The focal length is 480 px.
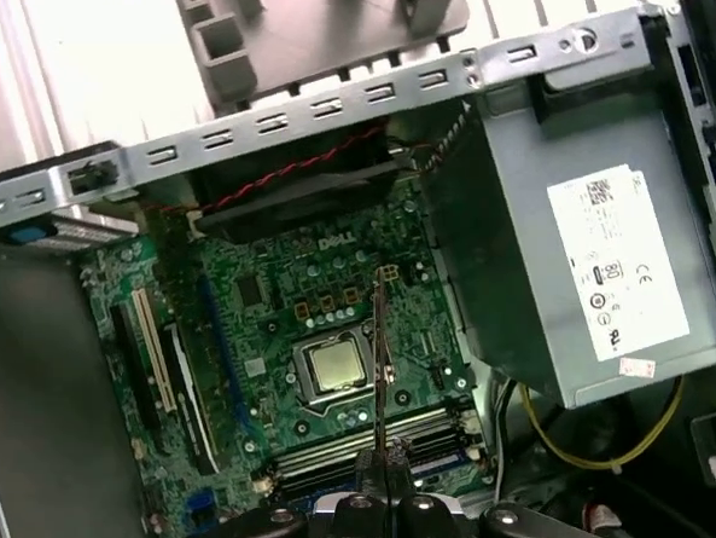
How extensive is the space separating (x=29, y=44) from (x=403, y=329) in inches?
13.73

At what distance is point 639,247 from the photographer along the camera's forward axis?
20.6 cm

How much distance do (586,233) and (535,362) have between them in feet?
0.207

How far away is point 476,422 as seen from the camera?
326 mm

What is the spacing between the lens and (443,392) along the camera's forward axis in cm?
34.3

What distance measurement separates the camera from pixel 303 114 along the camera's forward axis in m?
0.187

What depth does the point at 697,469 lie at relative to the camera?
0.685 ft

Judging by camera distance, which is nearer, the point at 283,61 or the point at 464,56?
the point at 464,56

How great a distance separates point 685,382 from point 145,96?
0.401 metres

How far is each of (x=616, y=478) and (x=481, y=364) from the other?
0.120 m

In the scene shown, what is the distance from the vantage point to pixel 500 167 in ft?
0.675

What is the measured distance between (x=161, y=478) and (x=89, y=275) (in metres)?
0.152

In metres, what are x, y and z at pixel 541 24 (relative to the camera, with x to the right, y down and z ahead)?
(0.141, -0.187, 0.370)

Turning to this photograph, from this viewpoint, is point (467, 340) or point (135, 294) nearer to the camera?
point (135, 294)

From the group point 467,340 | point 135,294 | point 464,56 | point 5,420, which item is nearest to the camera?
point 464,56

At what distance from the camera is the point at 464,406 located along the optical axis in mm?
338

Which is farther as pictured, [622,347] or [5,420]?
[5,420]

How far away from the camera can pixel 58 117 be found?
0.353m

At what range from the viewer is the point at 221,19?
317 mm

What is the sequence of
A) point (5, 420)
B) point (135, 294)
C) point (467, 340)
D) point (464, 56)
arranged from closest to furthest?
point (464, 56), point (5, 420), point (135, 294), point (467, 340)

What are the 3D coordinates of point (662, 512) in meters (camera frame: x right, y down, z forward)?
(0.186, 0.148, 0.287)

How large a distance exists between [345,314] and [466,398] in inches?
4.16

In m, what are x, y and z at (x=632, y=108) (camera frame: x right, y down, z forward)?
(0.118, -0.069, 0.208)
